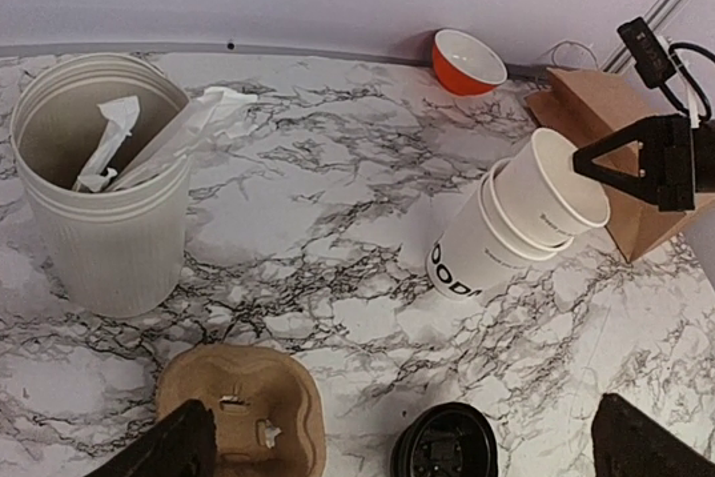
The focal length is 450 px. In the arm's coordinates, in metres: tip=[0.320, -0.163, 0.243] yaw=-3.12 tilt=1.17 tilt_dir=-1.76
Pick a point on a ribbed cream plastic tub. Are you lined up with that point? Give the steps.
Ribbed cream plastic tub: pixel (113, 241)
Where the gripper would land, going straight down: (260, 471)
Offset right in the image ~ -0.108 m
Offset up in the image ~ 0.093 m
Image right, in the arm's axes = (cos(yaw), sin(yaw)) = (cos(-3.12), sin(-3.12)) = (-1.000, -0.022)
Image up, in the arm's axes = (-sin(yaw), cos(yaw)) = (0.022, -1.000)
Move = offset right * image right + offset up * image up = -0.108 * (-1.000, -0.022) + 0.093 * (0.022, -1.000) = (0.110, -0.091) m
New position = tip + move = (0.320, -0.163) + (0.110, -0.091) = (0.430, -0.254) m
Distance to move = sqrt(0.110**2 + (-0.091)**2) = 0.143 m
Lined up (within 0.02 m)? 0.143 >= 0.02, so no
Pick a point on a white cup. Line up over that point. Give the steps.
White cup: pixel (551, 204)
Where the gripper would land, going straight down: (260, 471)
Offset right in the image ~ 0.150 m
Offset up in the image ~ 0.165 m
Image right, in the arm's axes = (cos(yaw), sin(yaw)) = (cos(-3.12), sin(-3.12)) = (-1.000, -0.022)
Image up, in the arm's axes = (-sin(yaw), cos(yaw)) = (0.022, -1.000)
Move = offset right * image right + offset up * image up = 0.150 * (-1.000, -0.022) + 0.165 * (0.022, -1.000) = (-0.146, -0.168) m
New position = tip + move = (0.320, -0.163) + (-0.146, -0.168) = (0.174, -0.331) m
Distance to move = sqrt((-0.146)**2 + (-0.168)**2) = 0.223 m
Lined up before moving (within 0.02 m)? 0.223 >= 0.02, so no
